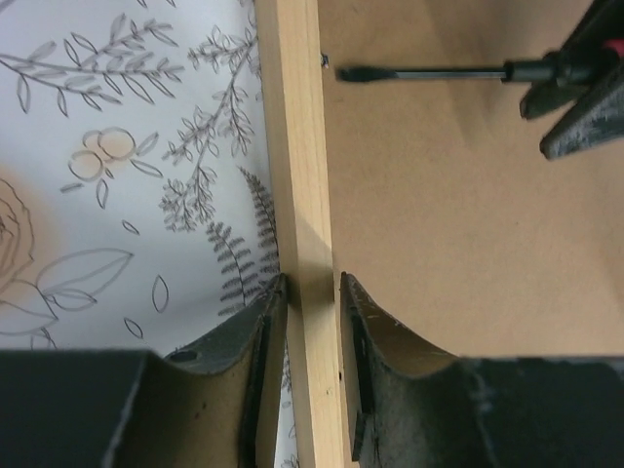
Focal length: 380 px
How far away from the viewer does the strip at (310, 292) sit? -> ~144 millimetres
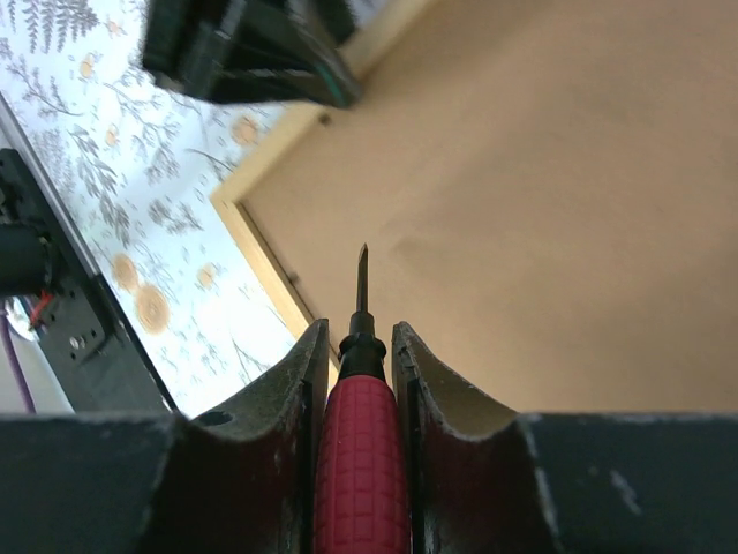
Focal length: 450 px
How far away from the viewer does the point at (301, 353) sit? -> ~115 millimetres
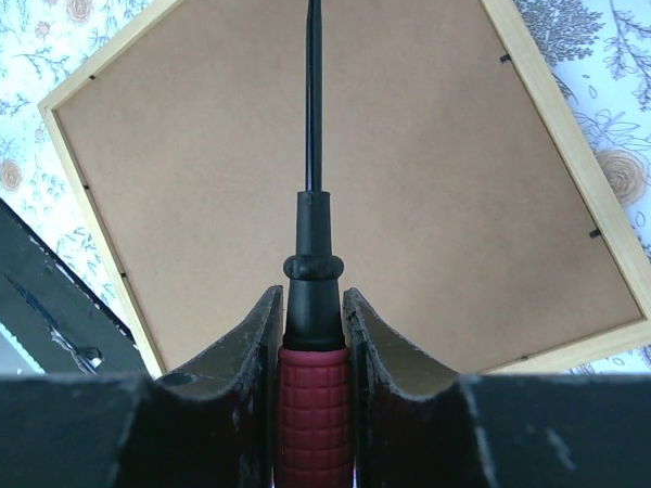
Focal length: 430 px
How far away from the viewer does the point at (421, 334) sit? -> ~329 millimetres
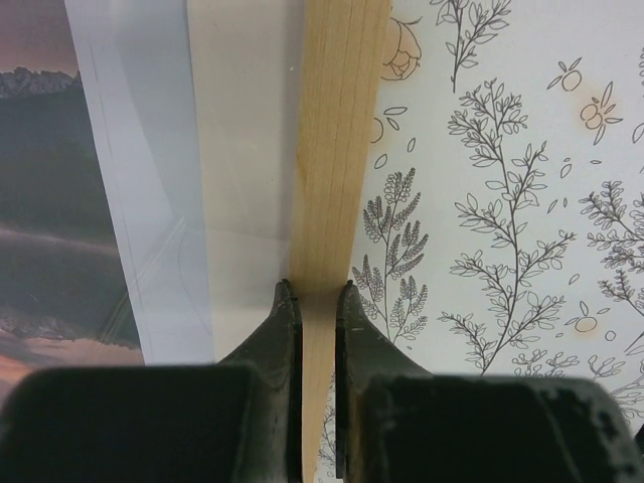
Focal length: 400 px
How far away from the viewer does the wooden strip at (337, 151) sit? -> ~119 millimetres
